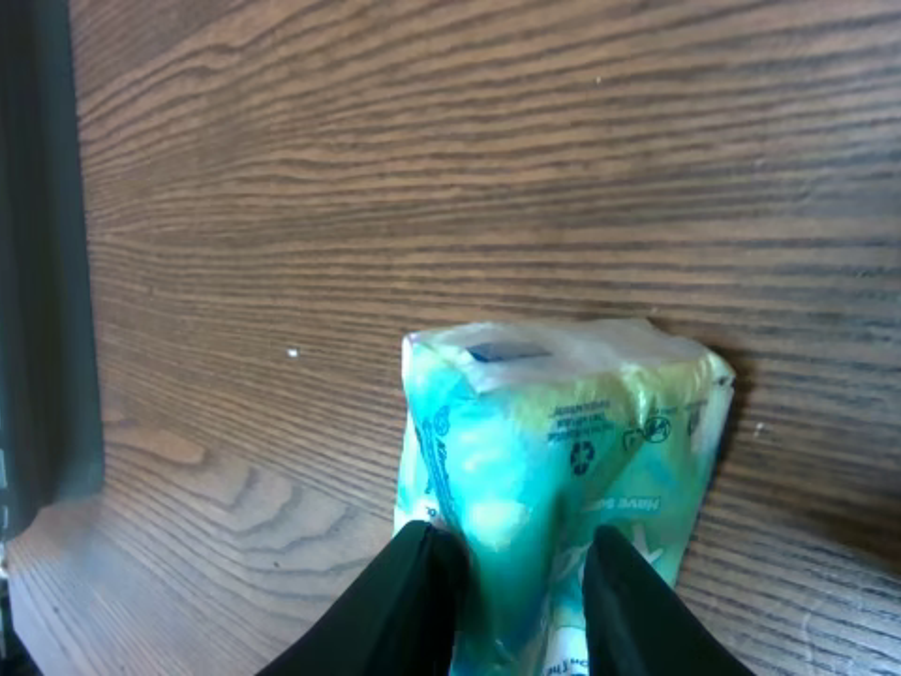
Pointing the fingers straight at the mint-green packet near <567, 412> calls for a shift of 0.3 inches to the right and 1.0 inches up.
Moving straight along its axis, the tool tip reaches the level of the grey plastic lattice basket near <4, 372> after 7.2 inches.
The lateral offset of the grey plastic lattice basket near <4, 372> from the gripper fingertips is 9.6 inches to the left.
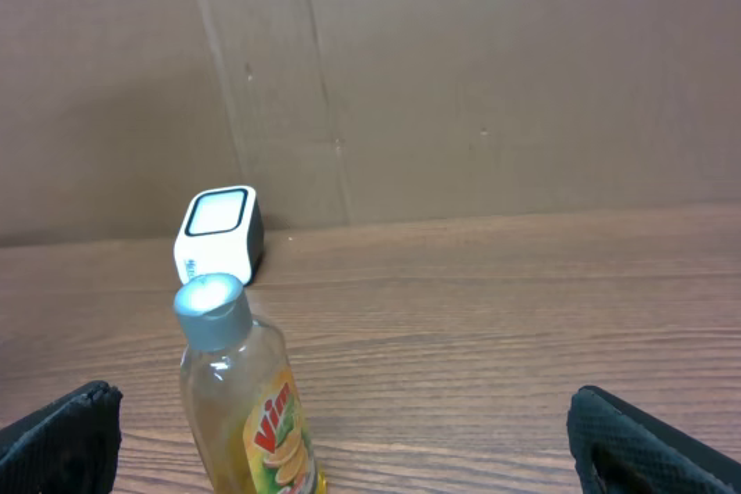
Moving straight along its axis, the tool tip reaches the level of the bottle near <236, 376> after 3.5 inches.
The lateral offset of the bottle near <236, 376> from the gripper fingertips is 2.1 inches to the left.
